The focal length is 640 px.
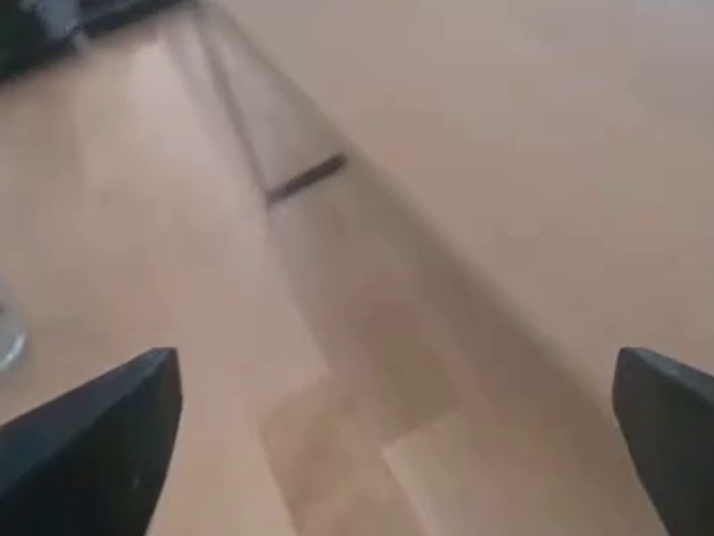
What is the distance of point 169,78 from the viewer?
21.54 inches

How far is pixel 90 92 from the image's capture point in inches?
22.04

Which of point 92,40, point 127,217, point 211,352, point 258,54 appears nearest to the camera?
point 258,54

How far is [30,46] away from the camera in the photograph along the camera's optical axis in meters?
0.601

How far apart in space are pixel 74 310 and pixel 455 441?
0.795 feet

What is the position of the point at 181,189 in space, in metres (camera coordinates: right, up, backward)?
(-0.122, 0.054, -0.446)

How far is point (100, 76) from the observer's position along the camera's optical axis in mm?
573

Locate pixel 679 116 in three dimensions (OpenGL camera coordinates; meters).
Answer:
(0.090, 0.042, -0.180)

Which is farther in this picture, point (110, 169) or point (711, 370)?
point (110, 169)

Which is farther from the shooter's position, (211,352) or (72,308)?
(72,308)

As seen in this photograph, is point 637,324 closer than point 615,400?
No

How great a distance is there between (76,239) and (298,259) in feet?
0.535

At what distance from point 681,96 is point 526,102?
4.3 centimetres

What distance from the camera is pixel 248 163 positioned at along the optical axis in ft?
1.478

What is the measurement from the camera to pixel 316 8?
0.879 feet

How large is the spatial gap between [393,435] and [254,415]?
0.230ft

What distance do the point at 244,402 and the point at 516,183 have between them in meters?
0.199

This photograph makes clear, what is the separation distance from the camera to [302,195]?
0.417 m

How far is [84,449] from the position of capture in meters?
0.071

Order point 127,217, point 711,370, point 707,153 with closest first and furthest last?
point 711,370 < point 707,153 < point 127,217

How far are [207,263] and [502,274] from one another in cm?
26.8

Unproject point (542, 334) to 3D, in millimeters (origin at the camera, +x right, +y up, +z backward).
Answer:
(41, -15, -145)

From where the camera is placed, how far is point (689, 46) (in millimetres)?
201
